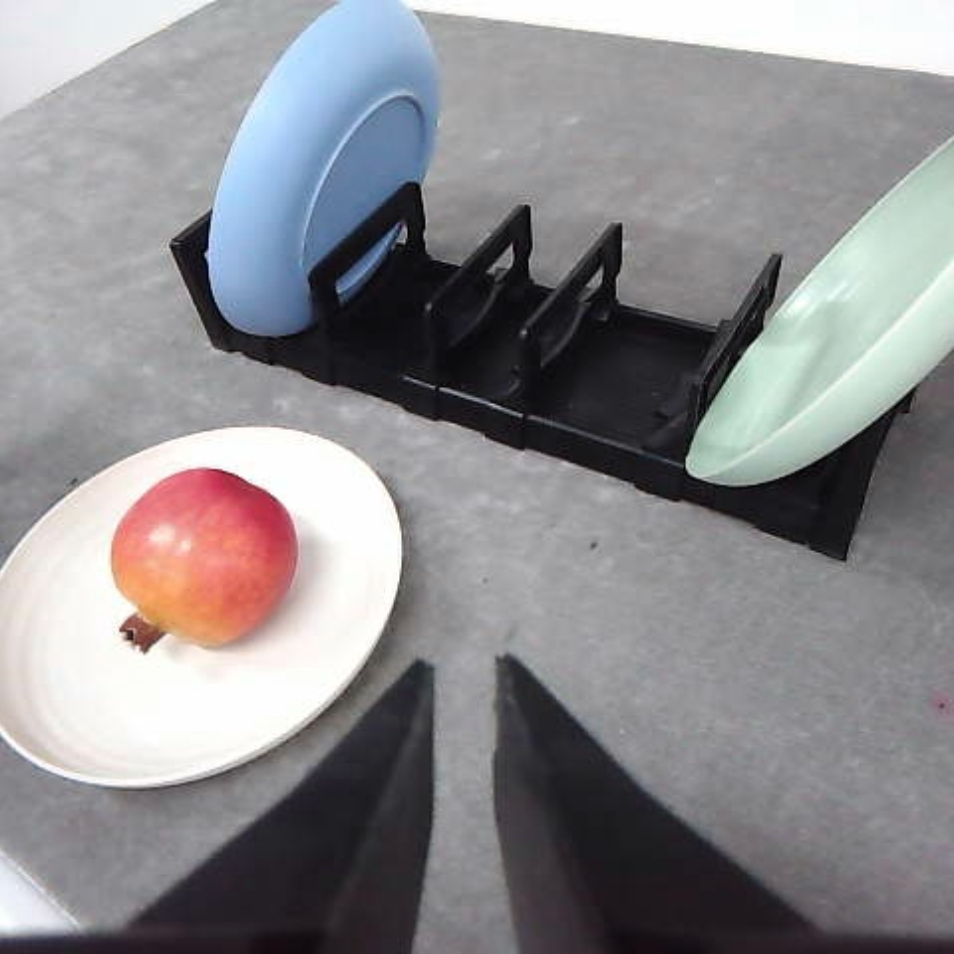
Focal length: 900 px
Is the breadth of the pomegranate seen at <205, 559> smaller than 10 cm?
Yes.
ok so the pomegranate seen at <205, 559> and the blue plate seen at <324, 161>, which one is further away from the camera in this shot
That's the blue plate.
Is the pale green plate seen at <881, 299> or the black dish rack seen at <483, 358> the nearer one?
The pale green plate is nearer.
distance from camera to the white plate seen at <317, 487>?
About 47.2 cm.
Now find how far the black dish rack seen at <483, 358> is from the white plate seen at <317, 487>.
About 12.7 cm, straight-line.
